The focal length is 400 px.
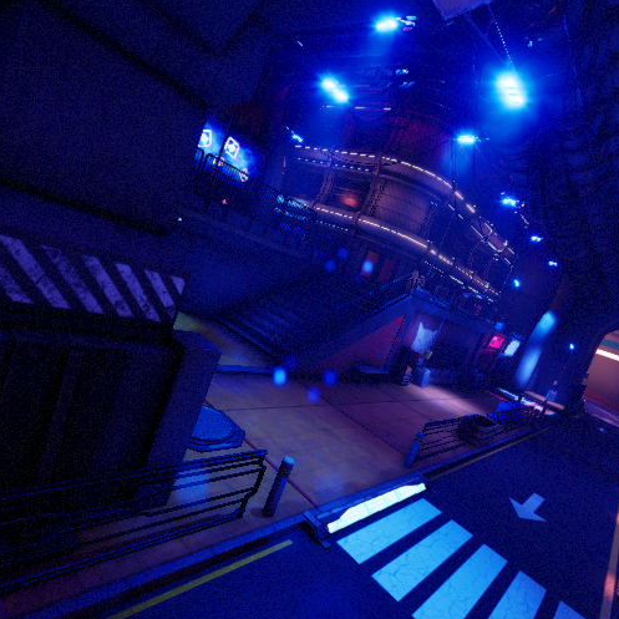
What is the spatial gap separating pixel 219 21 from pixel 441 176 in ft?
86.5

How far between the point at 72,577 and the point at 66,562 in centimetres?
24

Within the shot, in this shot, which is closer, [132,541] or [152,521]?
[132,541]

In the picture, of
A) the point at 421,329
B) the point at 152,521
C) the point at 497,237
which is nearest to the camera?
the point at 152,521

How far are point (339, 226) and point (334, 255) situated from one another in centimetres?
241

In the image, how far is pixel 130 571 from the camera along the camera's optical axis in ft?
16.9

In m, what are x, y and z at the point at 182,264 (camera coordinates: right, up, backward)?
(-1.86, 0.66, -6.00)

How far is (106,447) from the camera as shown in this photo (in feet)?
18.3

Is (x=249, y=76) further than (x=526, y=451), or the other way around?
(x=526, y=451)

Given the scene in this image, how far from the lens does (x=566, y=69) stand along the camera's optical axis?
10042 mm

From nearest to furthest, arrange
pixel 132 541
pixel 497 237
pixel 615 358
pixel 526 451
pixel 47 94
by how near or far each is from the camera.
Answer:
pixel 47 94 < pixel 132 541 < pixel 526 451 < pixel 497 237 < pixel 615 358

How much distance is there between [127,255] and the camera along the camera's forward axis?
5379 millimetres

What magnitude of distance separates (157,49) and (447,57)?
7.85 meters

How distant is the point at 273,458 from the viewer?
9048 mm

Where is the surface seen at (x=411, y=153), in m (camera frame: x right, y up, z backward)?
(7.50, 11.31, -28.79)

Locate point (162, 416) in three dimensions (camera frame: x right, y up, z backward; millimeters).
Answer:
(-2102, -1550, -5850)

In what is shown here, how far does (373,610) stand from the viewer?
606cm

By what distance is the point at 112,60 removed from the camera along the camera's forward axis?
4757mm

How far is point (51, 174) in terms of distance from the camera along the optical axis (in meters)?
4.74

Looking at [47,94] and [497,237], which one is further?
[497,237]

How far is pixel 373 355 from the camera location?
19394mm

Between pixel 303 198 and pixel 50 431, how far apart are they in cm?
3206

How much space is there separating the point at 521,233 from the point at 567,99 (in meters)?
37.3
